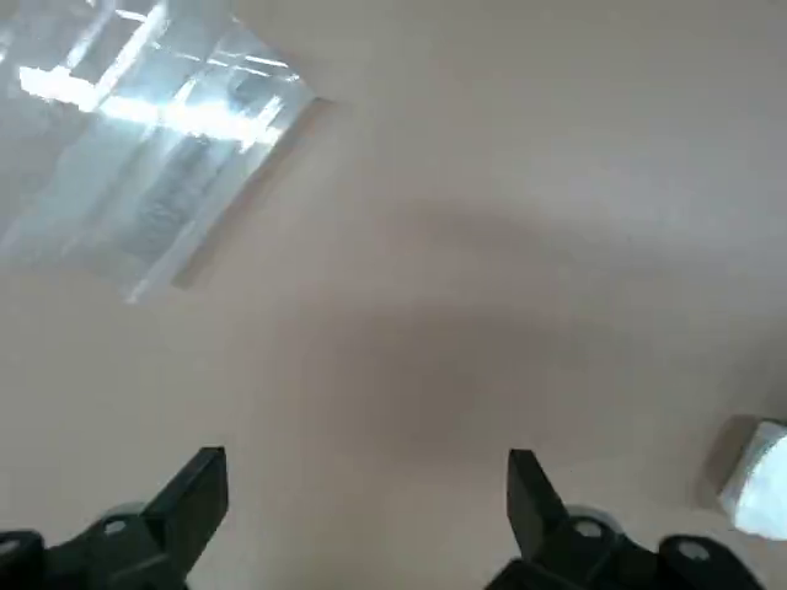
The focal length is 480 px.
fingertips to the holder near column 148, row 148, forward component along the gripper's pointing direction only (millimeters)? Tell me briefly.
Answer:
Around 283 mm forward.
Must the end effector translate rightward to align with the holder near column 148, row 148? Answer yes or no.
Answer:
no
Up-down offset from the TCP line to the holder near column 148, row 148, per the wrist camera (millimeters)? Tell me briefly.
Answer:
Roughly 153 mm up.
